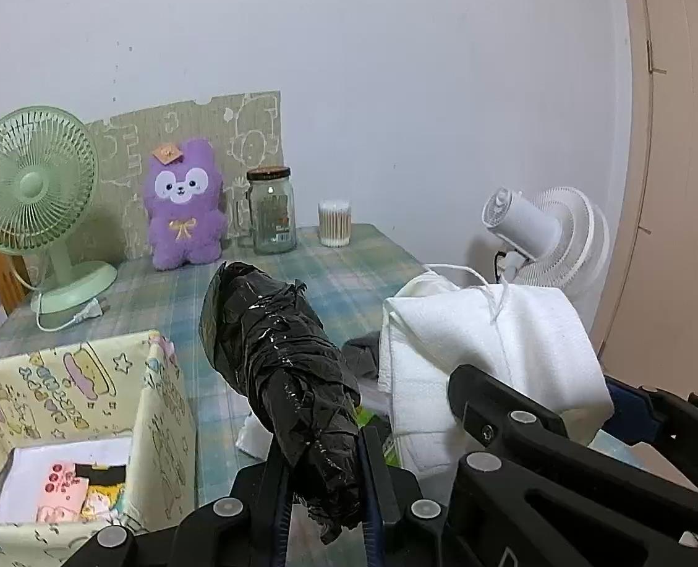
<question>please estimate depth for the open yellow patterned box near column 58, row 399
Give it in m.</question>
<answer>0.215</answer>
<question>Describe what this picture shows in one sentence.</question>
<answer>Black grippers hold a crumpled black plastic bundle and a white cloth over a table with a checked cover, where a fan, a purple plush toy, a glass jar, a tub of cotton swabs and a patterned box also sit.</answer>
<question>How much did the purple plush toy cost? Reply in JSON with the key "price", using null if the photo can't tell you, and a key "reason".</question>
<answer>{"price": null, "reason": "The photo doesn't show what the toy cost."}</answer>
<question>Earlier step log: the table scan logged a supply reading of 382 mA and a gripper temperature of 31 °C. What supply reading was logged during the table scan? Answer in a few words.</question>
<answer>382 mA</answer>
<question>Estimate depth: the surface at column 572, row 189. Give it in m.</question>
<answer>0.715</answer>
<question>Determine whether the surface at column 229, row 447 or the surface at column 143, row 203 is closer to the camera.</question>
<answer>surface at column 229, row 447</answer>
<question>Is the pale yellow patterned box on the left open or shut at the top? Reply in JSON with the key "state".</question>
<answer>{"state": "open"}</answer>
